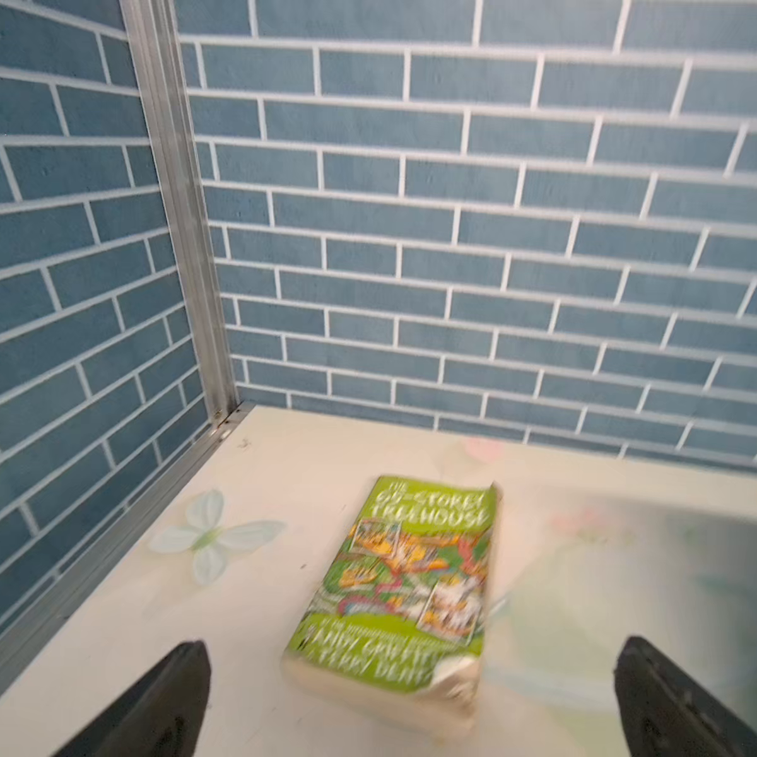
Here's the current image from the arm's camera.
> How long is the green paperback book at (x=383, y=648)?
19 centimeters
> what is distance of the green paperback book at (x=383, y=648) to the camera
28 centimeters
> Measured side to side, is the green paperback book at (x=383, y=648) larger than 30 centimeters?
No
